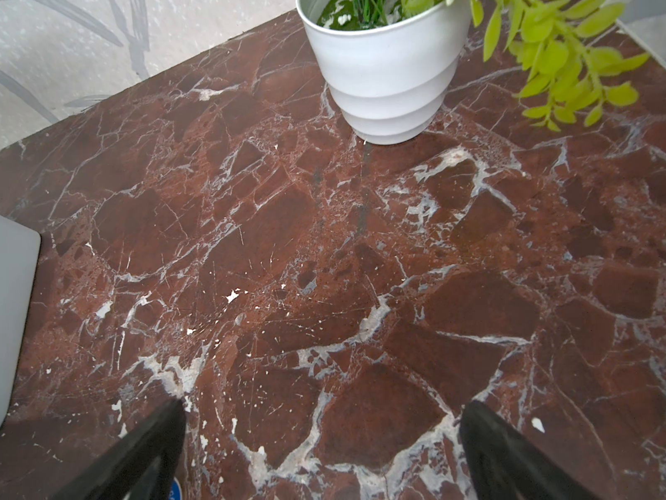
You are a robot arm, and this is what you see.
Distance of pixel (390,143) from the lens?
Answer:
The camera is 27.9 cm from pixel (390,143).
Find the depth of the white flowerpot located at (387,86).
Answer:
20.8 cm from the camera.
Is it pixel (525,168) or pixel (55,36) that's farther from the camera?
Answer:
Pixel (55,36) is further away.
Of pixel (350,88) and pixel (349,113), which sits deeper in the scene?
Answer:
pixel (349,113)
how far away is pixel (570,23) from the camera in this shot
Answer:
About 14.0 cm.
